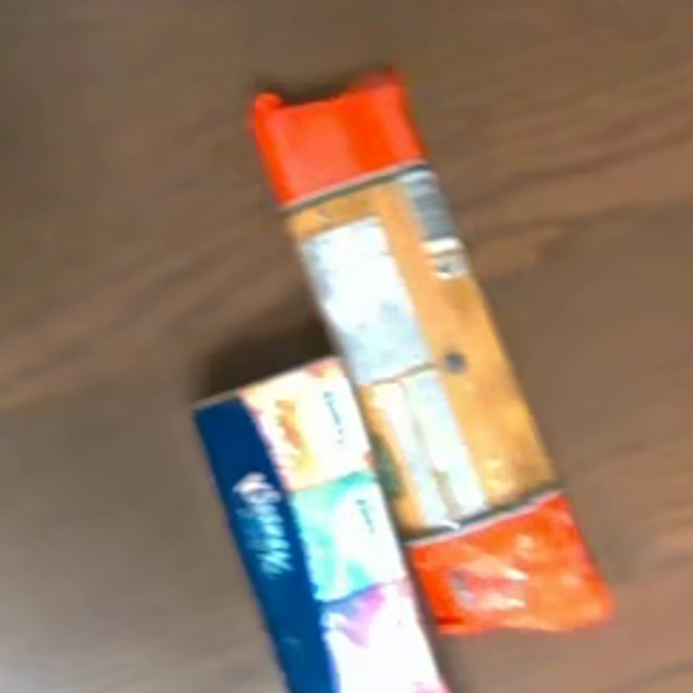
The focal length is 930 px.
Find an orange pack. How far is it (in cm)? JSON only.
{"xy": [421, 364], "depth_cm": 46.3}
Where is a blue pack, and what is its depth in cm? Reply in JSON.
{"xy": [328, 592], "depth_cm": 41.5}
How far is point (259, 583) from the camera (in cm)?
42.0
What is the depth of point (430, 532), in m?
0.457
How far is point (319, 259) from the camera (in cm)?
47.5
